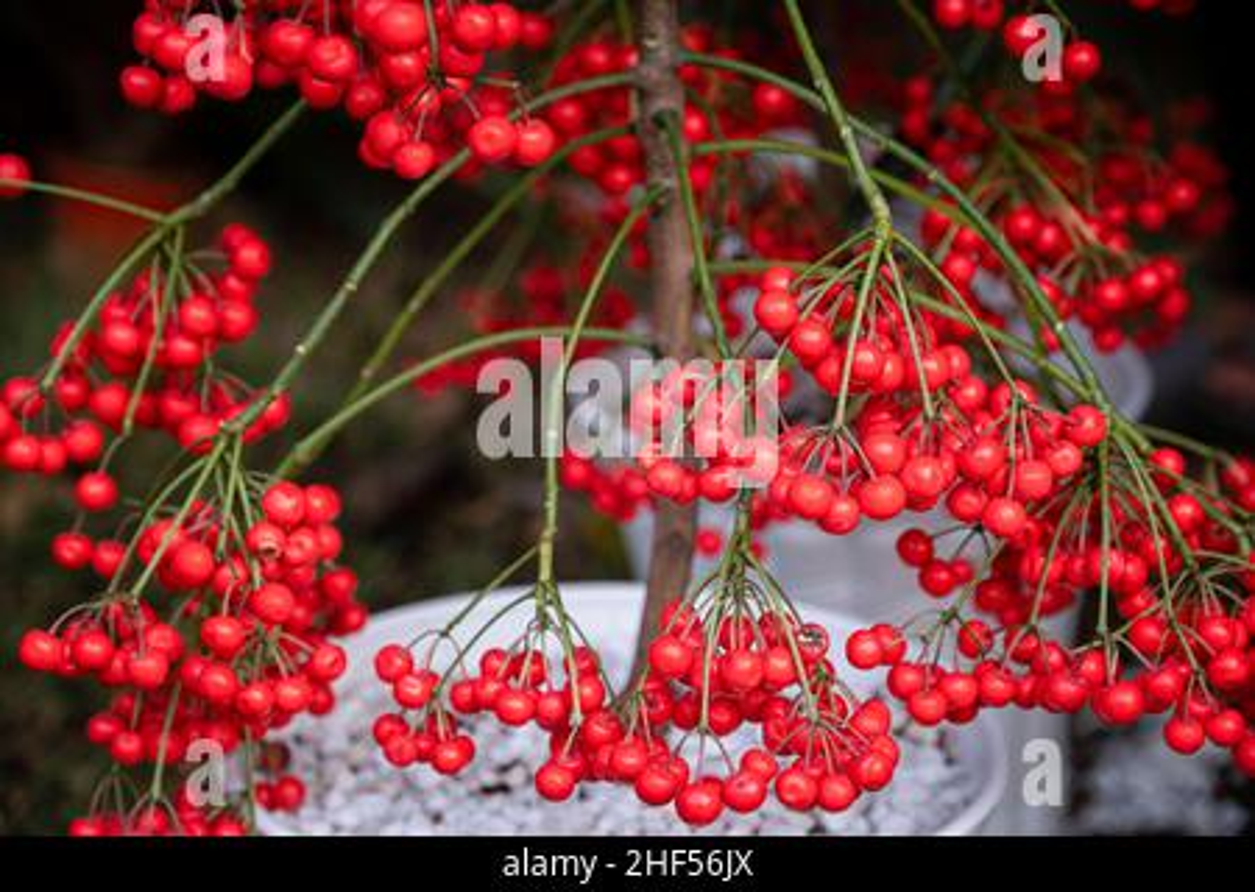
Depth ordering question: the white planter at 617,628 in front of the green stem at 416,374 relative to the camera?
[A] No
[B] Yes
[A]
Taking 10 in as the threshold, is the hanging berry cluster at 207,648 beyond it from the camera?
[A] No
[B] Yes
[B]
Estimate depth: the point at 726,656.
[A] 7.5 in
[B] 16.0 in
[B]
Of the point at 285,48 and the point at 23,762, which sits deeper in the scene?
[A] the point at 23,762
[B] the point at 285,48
[A]
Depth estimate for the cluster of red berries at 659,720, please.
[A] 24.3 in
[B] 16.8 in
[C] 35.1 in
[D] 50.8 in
[B]
